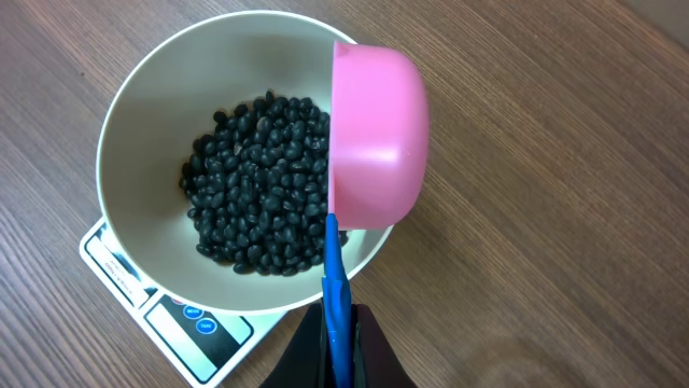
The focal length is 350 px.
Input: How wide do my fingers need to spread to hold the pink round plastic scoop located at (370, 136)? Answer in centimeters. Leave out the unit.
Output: 3.7
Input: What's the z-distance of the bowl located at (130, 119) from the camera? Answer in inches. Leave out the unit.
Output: 7.8
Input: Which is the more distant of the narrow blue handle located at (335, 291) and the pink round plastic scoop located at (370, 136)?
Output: pink round plastic scoop
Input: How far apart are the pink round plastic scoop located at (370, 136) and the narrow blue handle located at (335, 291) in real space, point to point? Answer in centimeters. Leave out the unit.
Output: 6.4
